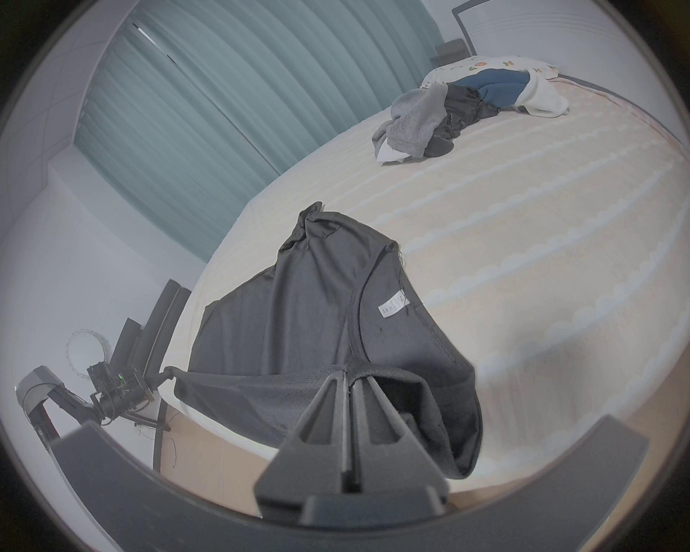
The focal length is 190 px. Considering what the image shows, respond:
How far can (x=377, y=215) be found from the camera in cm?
29.8

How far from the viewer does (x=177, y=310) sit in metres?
1.67

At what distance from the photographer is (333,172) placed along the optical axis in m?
0.56

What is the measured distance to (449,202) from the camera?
0.23 meters

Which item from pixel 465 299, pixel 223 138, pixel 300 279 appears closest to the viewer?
pixel 465 299

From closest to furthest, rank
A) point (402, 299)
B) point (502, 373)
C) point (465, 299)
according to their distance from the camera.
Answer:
point (502, 373), point (465, 299), point (402, 299)

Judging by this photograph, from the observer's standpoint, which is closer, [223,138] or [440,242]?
[440,242]

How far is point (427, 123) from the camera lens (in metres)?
0.28

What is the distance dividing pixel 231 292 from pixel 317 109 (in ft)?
4.69

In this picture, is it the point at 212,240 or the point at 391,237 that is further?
the point at 212,240

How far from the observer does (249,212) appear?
3.473 feet

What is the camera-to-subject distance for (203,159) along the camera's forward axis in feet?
4.17

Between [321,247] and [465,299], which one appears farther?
[321,247]

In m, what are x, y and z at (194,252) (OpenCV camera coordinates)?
(-2.043, -0.326, 2.101)

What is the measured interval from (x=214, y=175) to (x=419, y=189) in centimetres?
193.8

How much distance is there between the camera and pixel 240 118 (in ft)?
3.51

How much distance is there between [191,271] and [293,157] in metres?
1.96

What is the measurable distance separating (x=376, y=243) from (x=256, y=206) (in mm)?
1048

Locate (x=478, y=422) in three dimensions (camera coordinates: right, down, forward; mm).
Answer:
(96, 104, 94)

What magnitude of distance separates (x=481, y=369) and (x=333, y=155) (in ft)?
2.80

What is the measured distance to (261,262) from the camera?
454mm

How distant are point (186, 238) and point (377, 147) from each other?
2.59m

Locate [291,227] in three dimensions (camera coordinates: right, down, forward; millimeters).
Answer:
(-140, -127, 471)
